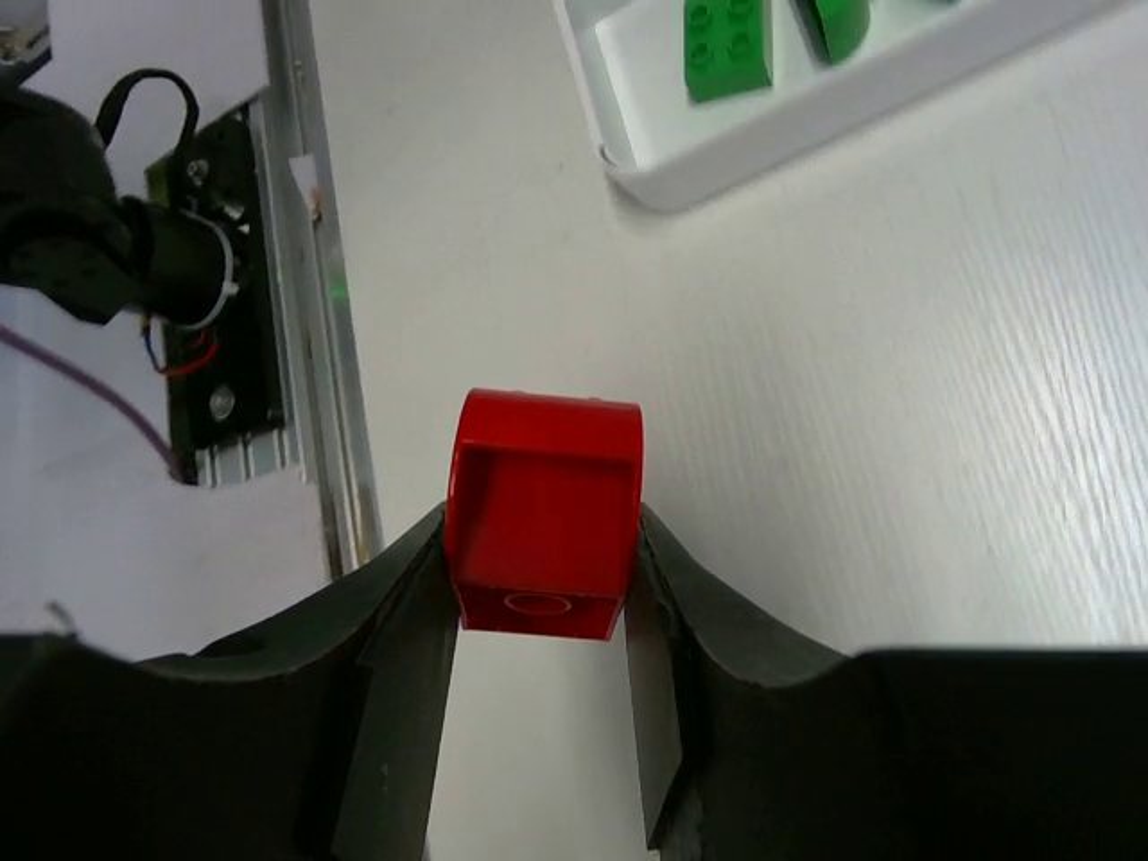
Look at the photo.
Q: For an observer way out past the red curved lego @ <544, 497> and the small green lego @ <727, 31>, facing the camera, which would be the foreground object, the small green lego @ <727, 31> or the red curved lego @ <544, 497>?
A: the small green lego
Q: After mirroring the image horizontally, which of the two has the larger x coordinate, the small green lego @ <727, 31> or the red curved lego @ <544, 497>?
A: the red curved lego
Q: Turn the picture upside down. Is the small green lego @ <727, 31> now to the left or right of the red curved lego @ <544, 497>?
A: left
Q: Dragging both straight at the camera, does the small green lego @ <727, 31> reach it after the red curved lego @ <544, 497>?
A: yes
